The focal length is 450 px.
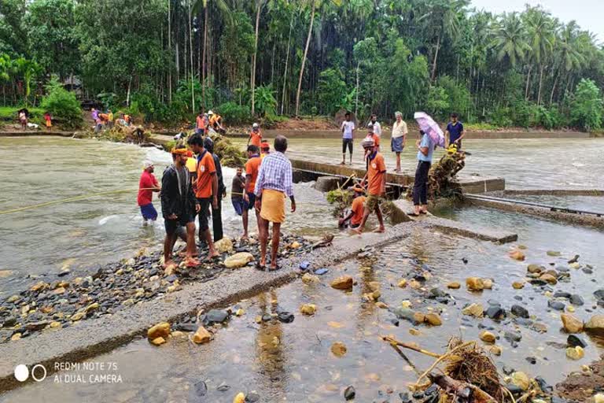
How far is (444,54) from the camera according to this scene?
51594 millimetres

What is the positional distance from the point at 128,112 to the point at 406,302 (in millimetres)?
30299

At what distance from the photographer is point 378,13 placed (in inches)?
1817

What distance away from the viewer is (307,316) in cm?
444

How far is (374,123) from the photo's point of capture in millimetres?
11016

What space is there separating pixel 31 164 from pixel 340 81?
3145 cm

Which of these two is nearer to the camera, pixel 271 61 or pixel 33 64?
pixel 33 64

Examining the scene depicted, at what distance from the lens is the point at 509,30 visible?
51.9 m

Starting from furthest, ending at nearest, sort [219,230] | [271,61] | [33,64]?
[271,61] > [33,64] > [219,230]

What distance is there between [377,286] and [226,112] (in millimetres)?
31501

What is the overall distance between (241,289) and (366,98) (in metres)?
41.8

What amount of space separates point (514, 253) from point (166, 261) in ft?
15.6

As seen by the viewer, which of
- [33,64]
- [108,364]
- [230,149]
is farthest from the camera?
[33,64]

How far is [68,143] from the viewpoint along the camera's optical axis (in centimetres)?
2350

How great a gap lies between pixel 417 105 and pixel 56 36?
110ft

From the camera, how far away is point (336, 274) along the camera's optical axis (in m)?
5.57

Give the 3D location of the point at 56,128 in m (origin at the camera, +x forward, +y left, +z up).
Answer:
(28.97, 15.69, 4.64)

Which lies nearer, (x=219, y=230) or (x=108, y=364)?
(x=108, y=364)

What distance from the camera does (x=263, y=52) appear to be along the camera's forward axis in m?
41.1

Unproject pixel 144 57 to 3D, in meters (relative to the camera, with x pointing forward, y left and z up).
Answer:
(31.31, 10.88, 9.96)

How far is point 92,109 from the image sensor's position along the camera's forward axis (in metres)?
33.7

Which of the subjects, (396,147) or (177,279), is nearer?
(177,279)

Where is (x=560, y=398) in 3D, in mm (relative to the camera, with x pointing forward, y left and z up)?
(3107, -1769, -1349)
